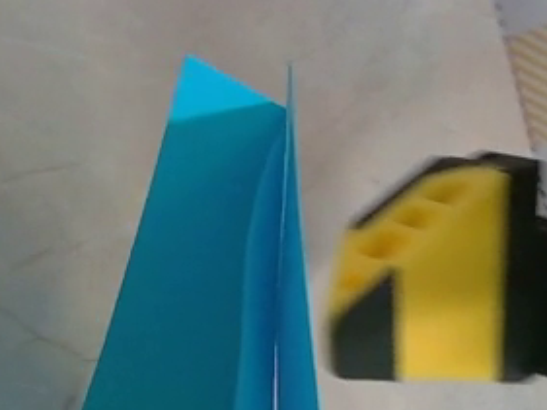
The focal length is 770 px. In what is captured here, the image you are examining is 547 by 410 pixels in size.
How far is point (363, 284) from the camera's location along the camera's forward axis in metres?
0.168

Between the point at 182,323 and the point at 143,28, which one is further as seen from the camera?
the point at 143,28

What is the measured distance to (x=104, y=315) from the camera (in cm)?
17.4

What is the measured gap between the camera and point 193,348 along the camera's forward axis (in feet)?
0.398

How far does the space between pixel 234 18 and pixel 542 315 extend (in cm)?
13.0

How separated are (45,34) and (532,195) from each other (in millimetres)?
124

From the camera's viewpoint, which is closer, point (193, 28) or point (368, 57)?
point (193, 28)

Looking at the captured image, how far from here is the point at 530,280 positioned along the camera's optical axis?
201mm

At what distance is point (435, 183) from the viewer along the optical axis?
0.646 ft

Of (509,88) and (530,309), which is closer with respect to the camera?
(530,309)

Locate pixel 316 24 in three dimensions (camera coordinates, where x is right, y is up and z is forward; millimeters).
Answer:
(16, 67, 296)

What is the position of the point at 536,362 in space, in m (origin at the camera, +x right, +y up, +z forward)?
(0.073, -0.044, 0.209)

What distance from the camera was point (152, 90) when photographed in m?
0.206

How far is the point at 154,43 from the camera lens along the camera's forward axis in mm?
211

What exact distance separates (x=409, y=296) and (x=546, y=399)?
1.121ft

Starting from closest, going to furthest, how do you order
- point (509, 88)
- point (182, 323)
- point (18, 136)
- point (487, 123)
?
point (182, 323)
point (18, 136)
point (487, 123)
point (509, 88)

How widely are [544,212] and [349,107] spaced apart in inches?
4.74

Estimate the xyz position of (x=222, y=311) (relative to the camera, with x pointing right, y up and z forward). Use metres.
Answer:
(-0.008, -0.018, 0.124)

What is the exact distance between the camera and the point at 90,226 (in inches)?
6.96

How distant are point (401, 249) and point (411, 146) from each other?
183 mm

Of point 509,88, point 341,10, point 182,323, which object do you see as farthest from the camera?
point 509,88

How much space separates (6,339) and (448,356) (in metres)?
0.103

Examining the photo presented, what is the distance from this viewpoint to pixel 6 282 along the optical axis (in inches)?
6.05
